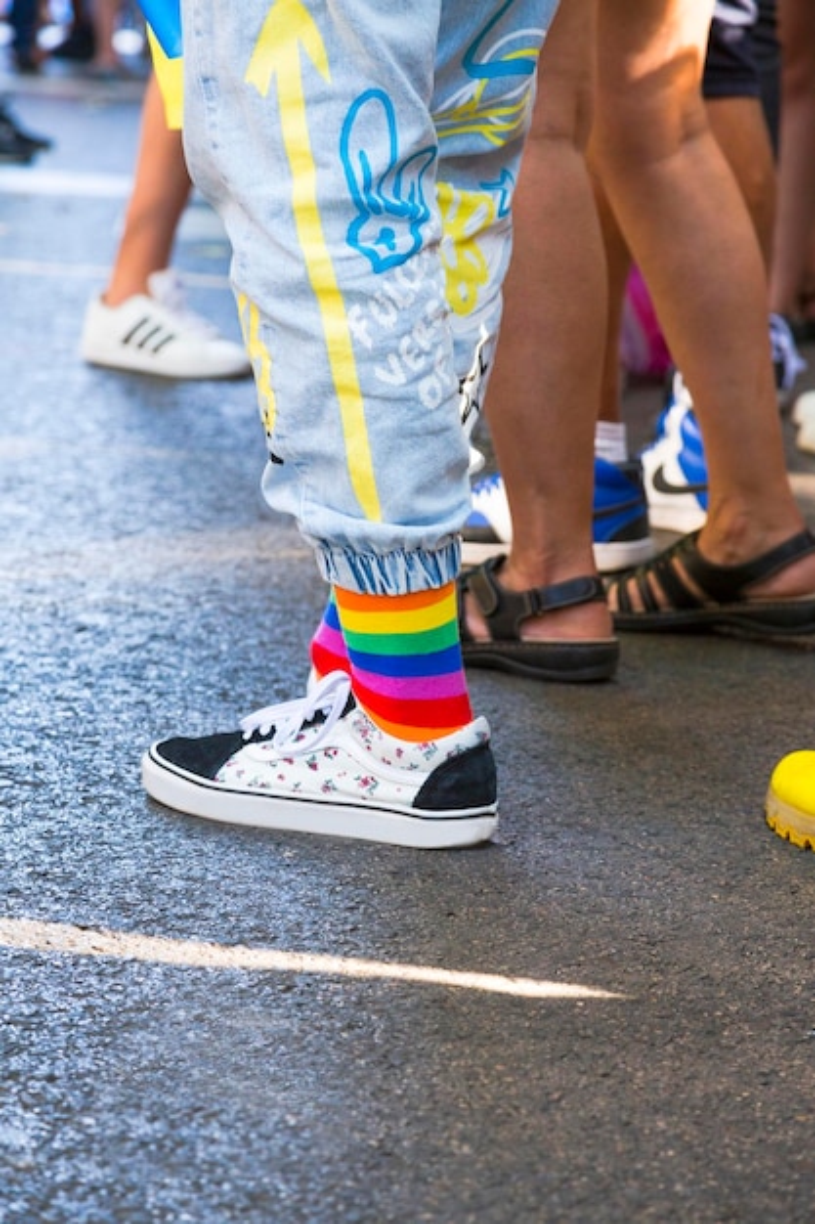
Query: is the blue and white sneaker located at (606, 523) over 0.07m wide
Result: Yes
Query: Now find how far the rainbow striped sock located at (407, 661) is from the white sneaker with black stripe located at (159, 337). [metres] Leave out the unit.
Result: 1.97
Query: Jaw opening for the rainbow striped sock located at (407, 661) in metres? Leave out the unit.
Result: 0.09
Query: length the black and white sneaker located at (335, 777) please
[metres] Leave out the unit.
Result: 0.29
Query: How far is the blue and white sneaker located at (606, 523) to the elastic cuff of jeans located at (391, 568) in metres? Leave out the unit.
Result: 0.83
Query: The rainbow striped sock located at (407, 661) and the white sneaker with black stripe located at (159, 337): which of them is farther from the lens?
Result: white sneaker with black stripe
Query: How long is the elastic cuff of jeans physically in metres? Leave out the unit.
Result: 0.11
